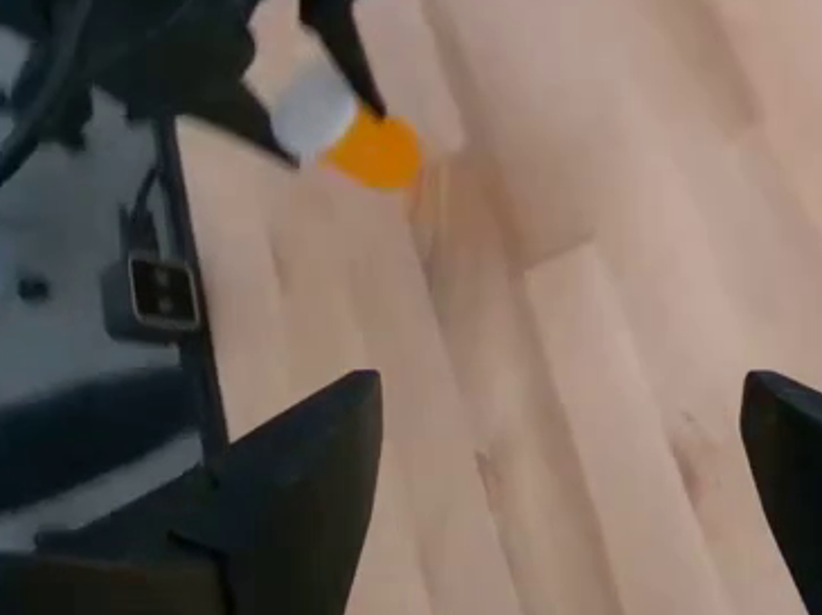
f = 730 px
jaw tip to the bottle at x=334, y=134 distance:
24.5 centimeters.
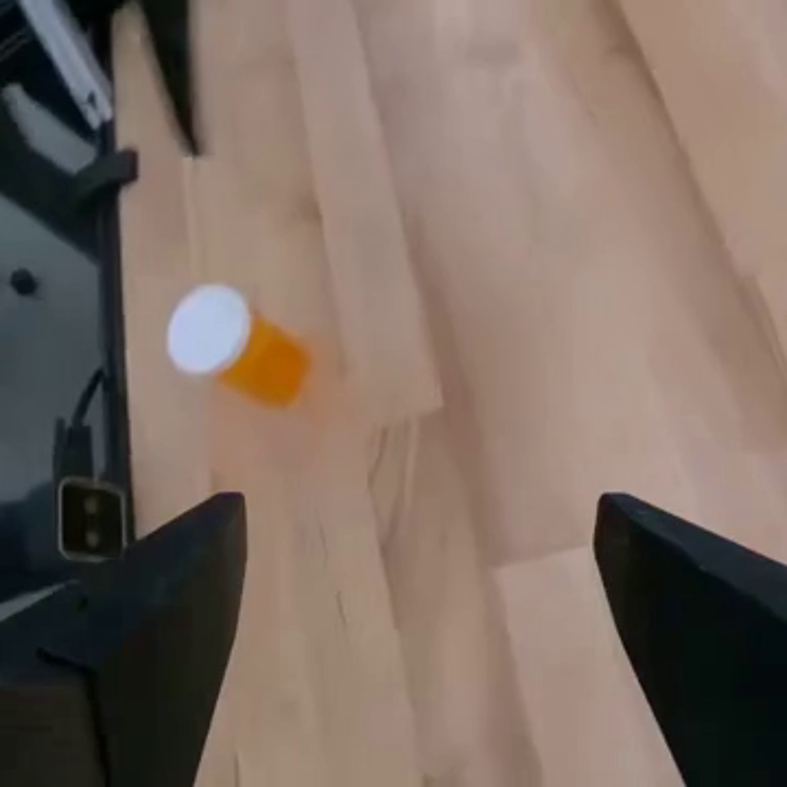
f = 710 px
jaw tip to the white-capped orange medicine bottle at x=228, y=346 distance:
23.4 centimeters.
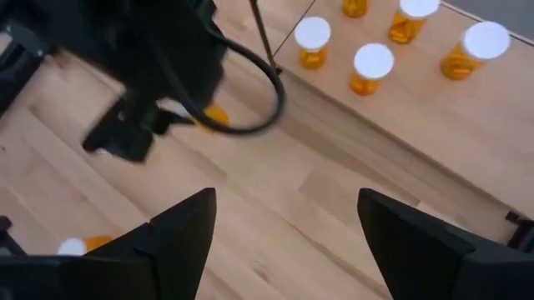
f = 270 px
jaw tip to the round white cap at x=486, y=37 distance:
33.7 centimeters.
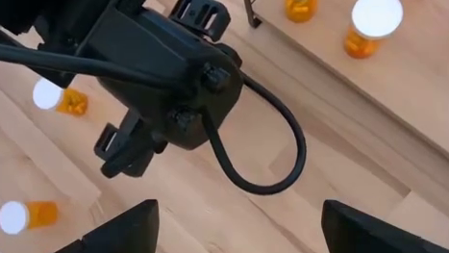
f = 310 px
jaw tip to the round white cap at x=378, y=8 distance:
28.8 centimeters.
